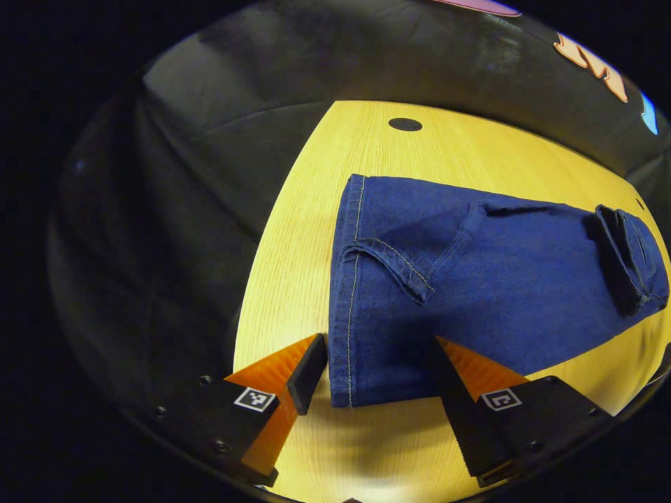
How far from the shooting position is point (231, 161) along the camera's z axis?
48.3 cm

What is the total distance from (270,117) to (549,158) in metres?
0.599

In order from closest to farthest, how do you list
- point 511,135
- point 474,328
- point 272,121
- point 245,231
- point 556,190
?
point 474,328 < point 556,190 < point 511,135 < point 272,121 < point 245,231

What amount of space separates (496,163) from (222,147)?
558 millimetres

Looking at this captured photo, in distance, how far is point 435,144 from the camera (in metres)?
0.242

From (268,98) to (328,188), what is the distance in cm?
37.3

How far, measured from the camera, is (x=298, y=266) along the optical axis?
6.53 inches

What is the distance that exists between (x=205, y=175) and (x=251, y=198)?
0.165 meters

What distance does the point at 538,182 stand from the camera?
201 millimetres

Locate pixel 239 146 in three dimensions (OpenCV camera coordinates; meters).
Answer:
(-0.245, -0.284, 0.454)

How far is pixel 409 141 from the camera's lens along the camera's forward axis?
0.247 metres

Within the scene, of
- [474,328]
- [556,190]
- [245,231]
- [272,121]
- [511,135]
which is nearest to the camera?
[474,328]

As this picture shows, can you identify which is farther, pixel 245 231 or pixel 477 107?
pixel 245 231

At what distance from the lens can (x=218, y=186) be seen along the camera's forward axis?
0.525 metres

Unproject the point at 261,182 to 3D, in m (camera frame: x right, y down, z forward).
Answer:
(-0.211, -0.214, 0.575)

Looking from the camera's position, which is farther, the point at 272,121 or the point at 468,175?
the point at 272,121

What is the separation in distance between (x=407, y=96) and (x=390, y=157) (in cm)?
27.8

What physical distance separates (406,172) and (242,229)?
1.938 ft

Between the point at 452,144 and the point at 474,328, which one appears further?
the point at 452,144

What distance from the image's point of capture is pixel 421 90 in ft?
1.035

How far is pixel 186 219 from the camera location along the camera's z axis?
0.478 meters

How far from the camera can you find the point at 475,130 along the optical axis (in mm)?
276

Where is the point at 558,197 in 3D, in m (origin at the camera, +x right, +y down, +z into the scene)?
(0.304, -0.092, 0.186)
